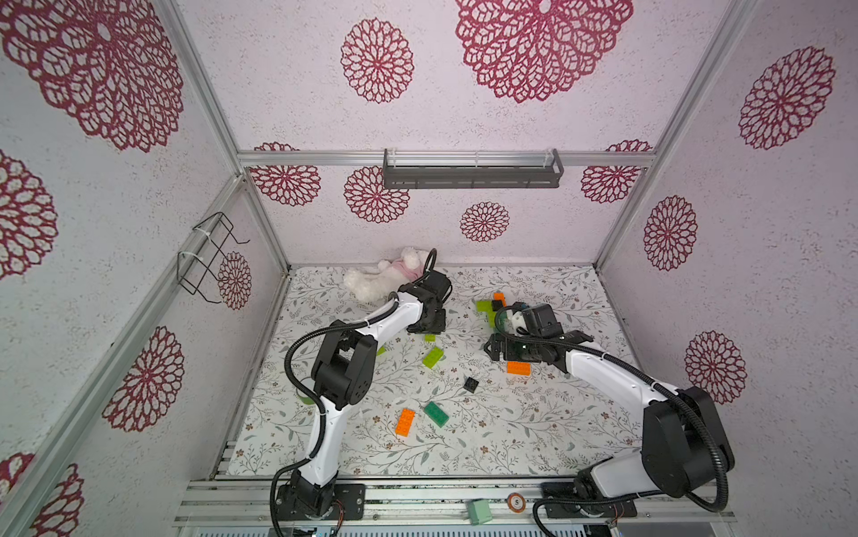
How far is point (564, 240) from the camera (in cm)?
121.0
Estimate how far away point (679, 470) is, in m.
0.431
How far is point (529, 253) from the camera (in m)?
1.261
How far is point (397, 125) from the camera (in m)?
0.893
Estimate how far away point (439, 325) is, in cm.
90.0
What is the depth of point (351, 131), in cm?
90.4
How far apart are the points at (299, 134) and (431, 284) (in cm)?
55.4
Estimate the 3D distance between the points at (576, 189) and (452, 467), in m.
0.888
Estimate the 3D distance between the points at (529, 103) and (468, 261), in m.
0.563
